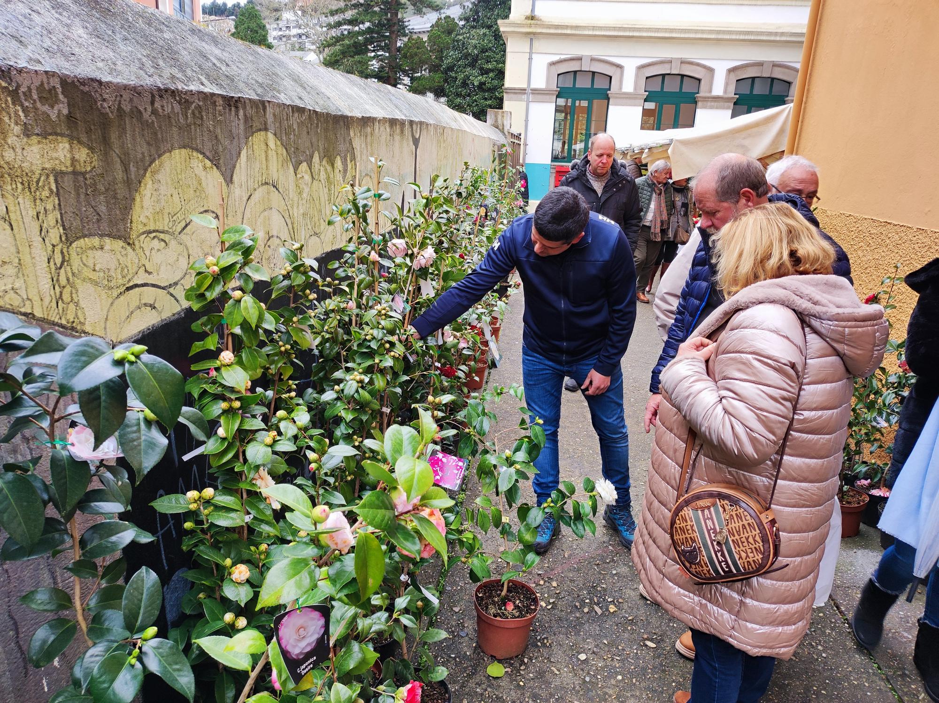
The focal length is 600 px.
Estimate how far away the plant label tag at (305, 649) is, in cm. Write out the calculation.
Endpoints: (295, 608), (295, 685)
Actual span ≈ 14.2 cm
Span in the image = 685 - 608 = 77 px
Depth = focal length · actual span / span in the image = 600 · 14.2 / 77 = 110.6 cm
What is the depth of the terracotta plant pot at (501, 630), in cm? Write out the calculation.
Endpoints: (498, 578), (498, 659)
Actual span ≈ 33.1 cm
Span in the image = 659 - 578 = 81 px
Depth = focal length · actual span / span in the image = 600 · 33.1 / 81 = 245.2 cm
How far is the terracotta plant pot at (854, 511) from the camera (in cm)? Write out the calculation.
Endpoints: (857, 488), (841, 537)
Actual span ≈ 28.8 cm
Span in the image = √((857 - 841)² + (537 - 488)²) = 52 px
Depth = focal length · actual span / span in the image = 600 · 28.8 / 52 = 332.3 cm
